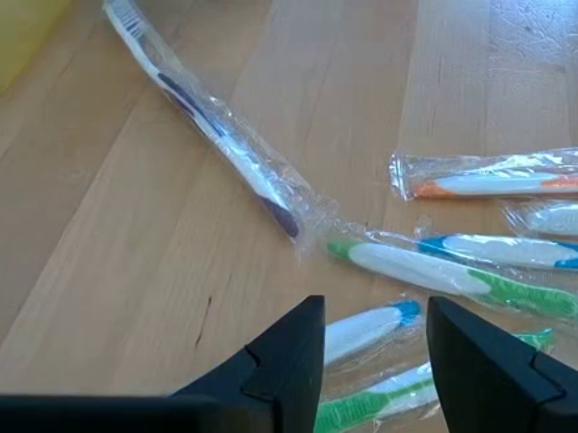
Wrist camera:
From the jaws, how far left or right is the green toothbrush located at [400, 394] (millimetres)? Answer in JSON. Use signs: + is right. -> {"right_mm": 14}
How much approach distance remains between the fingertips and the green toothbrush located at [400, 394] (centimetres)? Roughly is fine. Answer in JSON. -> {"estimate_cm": 3}
